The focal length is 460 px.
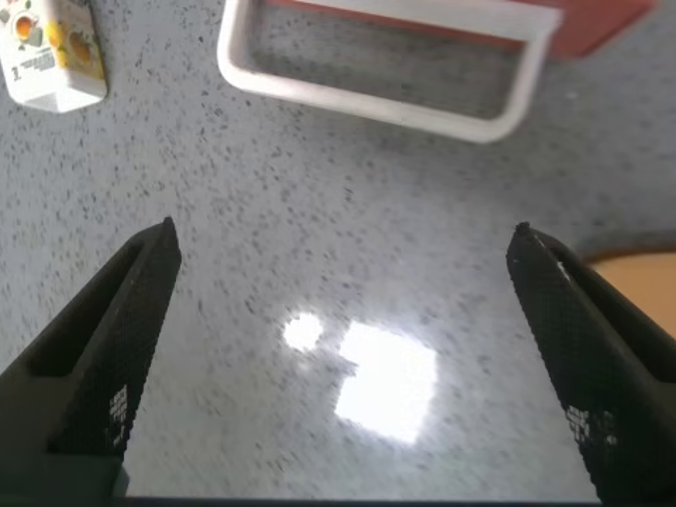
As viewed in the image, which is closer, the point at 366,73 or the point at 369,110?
the point at 369,110

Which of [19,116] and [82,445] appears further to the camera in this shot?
[19,116]

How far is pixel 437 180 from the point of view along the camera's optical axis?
0.26m

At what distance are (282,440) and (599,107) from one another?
26.5 cm

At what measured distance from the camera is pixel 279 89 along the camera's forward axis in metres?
0.22

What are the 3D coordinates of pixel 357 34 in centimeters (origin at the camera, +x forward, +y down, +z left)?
(25.5, -12.2, -1.0)

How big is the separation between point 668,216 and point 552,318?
190mm

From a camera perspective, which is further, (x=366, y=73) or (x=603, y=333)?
(x=366, y=73)

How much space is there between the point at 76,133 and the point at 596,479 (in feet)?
1.06

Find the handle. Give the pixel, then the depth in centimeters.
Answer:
(389, 106), 21.6 centimeters

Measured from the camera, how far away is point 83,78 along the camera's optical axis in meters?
0.26

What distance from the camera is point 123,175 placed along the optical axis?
0.944 feet

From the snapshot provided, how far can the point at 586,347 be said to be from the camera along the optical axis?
90mm

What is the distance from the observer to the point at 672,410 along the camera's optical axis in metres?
0.07

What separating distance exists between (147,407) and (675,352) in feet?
1.01

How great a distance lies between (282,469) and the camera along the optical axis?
29.7cm

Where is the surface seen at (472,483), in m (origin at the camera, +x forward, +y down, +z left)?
(0.278, 0.139, -0.081)

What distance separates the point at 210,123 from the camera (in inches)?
10.81
